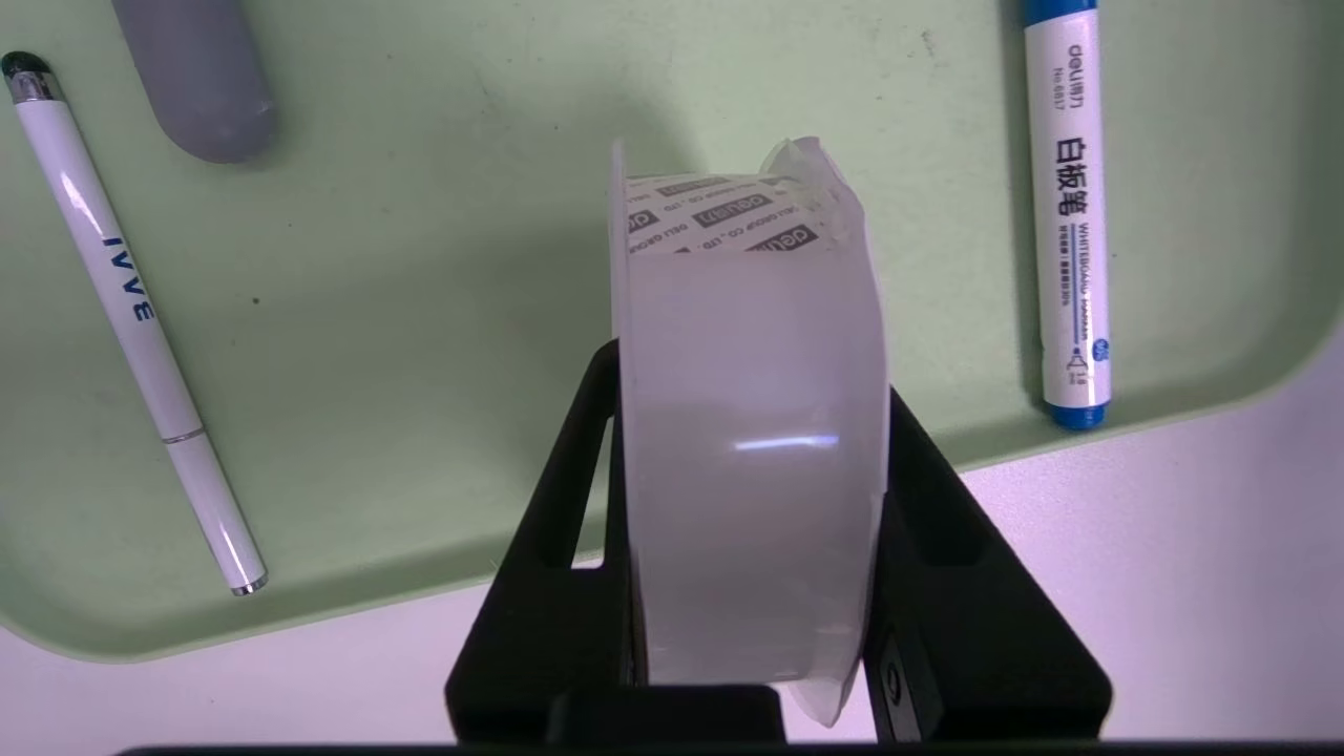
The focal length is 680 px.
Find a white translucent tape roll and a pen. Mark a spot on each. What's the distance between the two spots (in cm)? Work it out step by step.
White translucent tape roll: pixel (743, 285), depth ~ 8.8 cm
Pen: pixel (1079, 182), depth ~ 17.3 cm
Difference across the image ~ 10.4 cm
Depth difference = 17.3 - 8.8 = 8.5 cm
Total distance = sqrt(difference across the image**2 + depth difference**2) = sqrt(10.4**2 + 8.5**2) = 13.4 cm
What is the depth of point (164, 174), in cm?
16.5
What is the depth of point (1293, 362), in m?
0.203
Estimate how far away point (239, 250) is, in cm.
17.1
